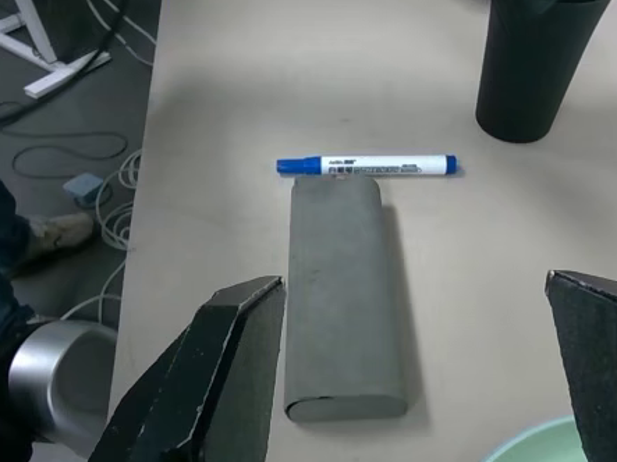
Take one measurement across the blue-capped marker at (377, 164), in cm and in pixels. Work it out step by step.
Physical size ≈ 12.4 cm
Opposite edges: (276, 164), (457, 164)
Apparent size = 457 − 276 = 181 px
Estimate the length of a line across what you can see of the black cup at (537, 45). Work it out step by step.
Physical size ≈ 6.5 cm
Opposite edges: (489, 22), (576, 64)
Apparent size = √((576 − 489)² + (64 − 22)²) = 97 px
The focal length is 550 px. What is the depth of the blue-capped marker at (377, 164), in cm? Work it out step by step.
Depth = focal length × physical size ÷ apparent size = 550 × 12.4 ÷ 181 = 37.7 cm
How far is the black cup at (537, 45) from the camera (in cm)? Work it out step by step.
Depth = focal length × physical size ÷ apparent size = 550 × 6.5 ÷ 97 = 36.9 cm
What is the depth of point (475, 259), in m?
0.334
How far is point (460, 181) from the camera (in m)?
0.381
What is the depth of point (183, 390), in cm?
6.6
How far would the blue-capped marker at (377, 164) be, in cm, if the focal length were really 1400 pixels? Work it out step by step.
Depth = focal length × physical size ÷ apparent size = 1400 × 12.4 ÷ 181 = 95.9 cm
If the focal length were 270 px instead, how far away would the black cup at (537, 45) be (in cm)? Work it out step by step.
Depth = focal length × physical size ÷ apparent size = 270 × 6.5 ÷ 97 = 18.1 cm
